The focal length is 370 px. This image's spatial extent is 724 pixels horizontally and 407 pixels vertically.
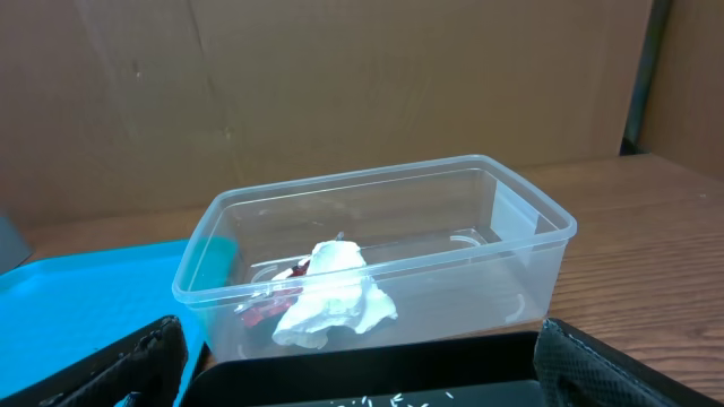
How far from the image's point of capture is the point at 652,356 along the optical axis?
28.5cm

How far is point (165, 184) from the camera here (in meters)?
0.610

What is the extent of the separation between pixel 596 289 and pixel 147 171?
64.2 centimetres

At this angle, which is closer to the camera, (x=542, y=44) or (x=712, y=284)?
(x=712, y=284)

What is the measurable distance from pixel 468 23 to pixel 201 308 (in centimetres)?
51.2

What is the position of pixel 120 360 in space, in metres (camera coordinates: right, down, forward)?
(-0.046, 0.031, 0.071)

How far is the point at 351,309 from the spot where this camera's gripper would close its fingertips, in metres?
0.202

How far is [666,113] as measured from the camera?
60.0cm

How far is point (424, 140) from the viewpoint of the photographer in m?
0.608

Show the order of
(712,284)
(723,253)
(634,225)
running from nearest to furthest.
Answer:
(712,284) < (723,253) < (634,225)

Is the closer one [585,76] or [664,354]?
[664,354]

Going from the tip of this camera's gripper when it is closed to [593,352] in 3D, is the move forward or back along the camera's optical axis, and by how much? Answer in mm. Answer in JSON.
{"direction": "back", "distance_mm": 22}

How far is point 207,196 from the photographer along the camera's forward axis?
62.5 cm

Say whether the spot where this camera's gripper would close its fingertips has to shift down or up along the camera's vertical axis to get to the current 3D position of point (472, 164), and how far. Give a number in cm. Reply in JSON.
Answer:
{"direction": "up", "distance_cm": 7.9}

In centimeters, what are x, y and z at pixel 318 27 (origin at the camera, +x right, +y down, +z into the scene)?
(-5.7, -24.9, 52.1)

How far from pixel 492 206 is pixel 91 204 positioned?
25.12 inches

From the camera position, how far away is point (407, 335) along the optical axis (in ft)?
1.023

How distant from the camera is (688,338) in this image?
0.971 ft

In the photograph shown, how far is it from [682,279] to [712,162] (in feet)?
1.013

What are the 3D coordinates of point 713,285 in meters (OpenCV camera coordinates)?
(0.336, 0.079, 0.345)

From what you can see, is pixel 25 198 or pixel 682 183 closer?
pixel 682 183

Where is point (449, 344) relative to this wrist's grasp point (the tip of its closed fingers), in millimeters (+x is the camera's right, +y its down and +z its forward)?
(66, 68, 171)

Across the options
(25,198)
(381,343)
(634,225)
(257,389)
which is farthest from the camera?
(25,198)

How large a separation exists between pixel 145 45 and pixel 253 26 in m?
0.156

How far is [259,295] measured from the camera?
0.869 ft

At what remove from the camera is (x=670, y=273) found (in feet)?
1.203

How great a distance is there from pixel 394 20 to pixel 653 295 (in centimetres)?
45.4
